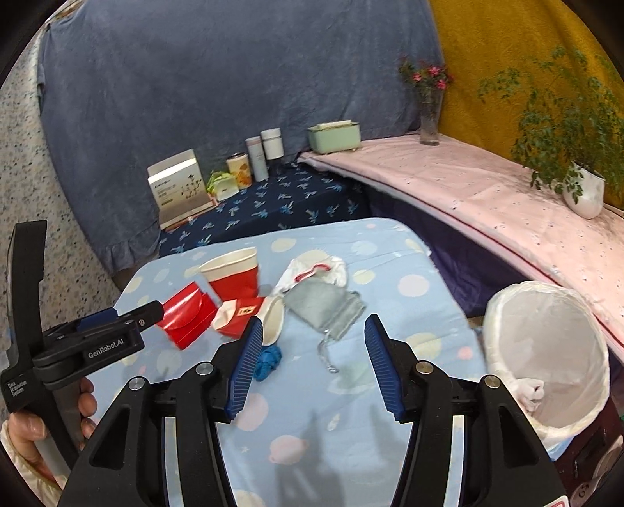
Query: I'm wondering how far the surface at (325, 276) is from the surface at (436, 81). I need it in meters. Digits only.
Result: 1.004
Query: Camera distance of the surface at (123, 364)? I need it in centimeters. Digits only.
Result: 28.8
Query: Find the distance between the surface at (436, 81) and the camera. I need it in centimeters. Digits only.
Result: 71.3
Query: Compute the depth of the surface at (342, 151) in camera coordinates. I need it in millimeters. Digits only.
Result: 897
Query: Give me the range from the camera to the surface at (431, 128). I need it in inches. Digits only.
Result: 35.2
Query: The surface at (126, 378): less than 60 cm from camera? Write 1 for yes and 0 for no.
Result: 1
